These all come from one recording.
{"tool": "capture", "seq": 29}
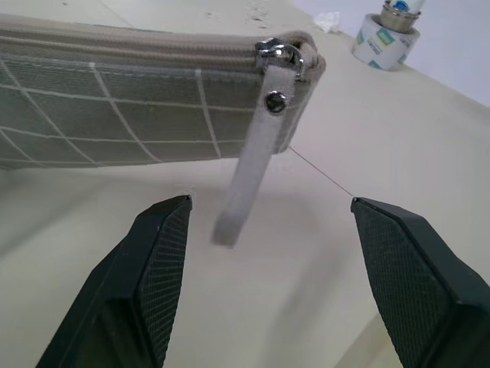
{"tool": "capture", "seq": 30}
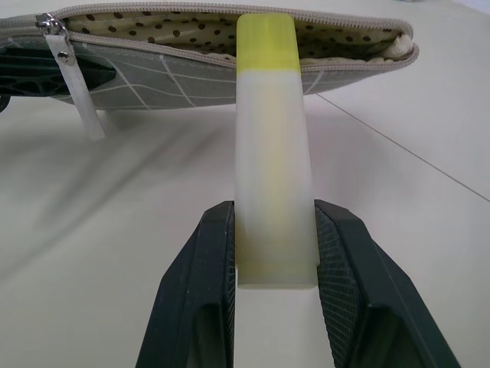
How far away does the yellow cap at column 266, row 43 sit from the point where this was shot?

112 mm

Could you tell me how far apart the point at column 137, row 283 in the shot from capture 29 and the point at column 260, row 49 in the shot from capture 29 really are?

82 mm

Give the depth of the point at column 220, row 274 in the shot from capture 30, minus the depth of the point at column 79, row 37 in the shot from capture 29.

-42 mm

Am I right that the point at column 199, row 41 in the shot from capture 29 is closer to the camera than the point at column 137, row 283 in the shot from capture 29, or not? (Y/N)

N

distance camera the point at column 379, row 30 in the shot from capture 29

485 mm

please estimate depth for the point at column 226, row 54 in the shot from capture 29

105 mm

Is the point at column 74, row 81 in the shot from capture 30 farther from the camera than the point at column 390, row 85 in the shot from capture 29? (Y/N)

N

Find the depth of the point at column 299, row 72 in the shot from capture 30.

110 mm

